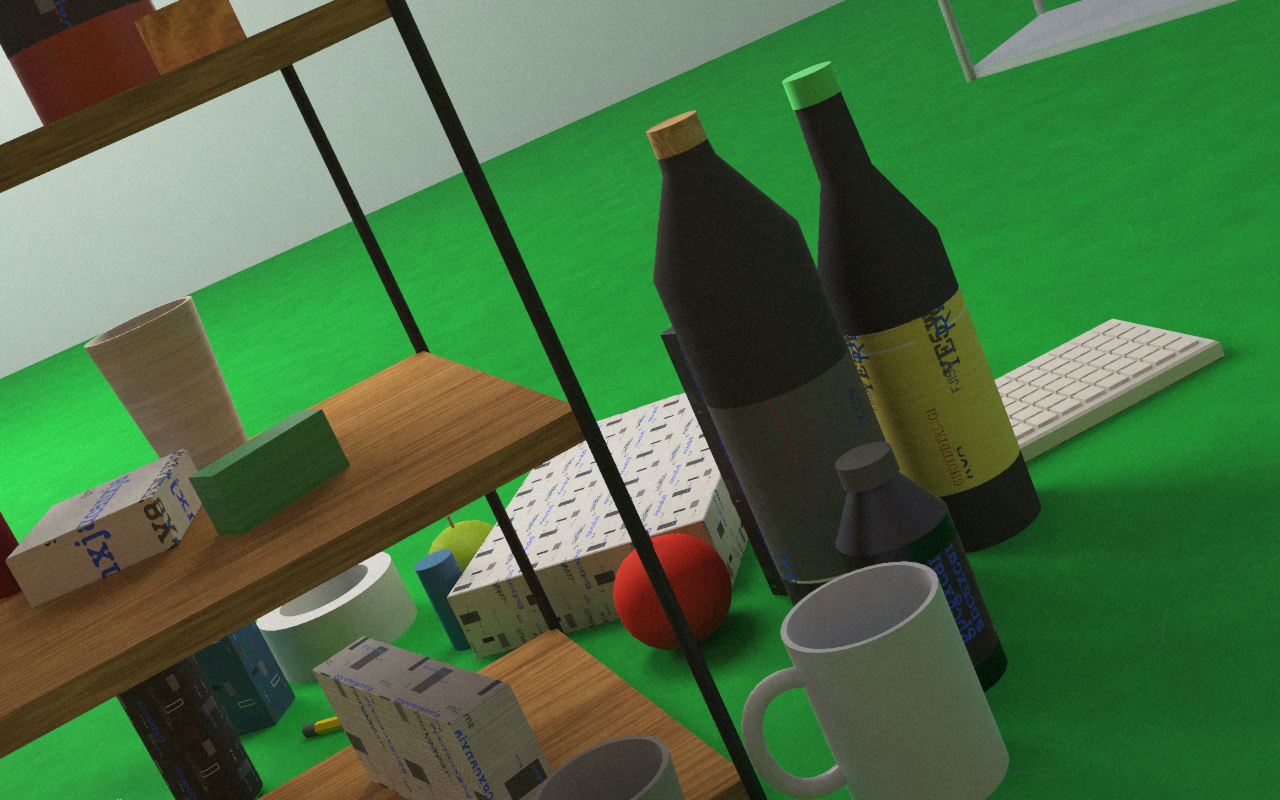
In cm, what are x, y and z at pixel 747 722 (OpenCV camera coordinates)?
(4.9, 14.8, 73.8)

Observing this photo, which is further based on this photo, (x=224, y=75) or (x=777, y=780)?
(x=777, y=780)

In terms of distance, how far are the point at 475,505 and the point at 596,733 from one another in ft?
1.903

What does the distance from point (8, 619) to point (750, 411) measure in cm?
40.5

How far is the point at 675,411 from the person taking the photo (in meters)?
1.304

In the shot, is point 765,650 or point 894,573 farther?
point 765,650

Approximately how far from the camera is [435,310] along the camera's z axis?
8.257 feet

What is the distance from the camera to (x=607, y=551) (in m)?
1.079

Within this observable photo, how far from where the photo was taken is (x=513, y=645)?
1.122 metres

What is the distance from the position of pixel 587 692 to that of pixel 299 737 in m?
0.272

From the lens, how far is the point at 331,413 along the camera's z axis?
967mm

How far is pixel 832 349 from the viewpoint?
35.18 inches

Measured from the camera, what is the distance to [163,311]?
0.952m

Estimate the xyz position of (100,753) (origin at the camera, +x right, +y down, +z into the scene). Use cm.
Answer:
(-42.7, 28.0, 127.3)

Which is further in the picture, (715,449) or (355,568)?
(355,568)

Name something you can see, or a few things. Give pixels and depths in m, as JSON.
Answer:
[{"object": "box", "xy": [107, 529], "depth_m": 0.813}, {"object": "mug", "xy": [883, 692], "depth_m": 0.712}]

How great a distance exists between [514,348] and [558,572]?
0.956 m

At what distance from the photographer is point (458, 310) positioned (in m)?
2.434
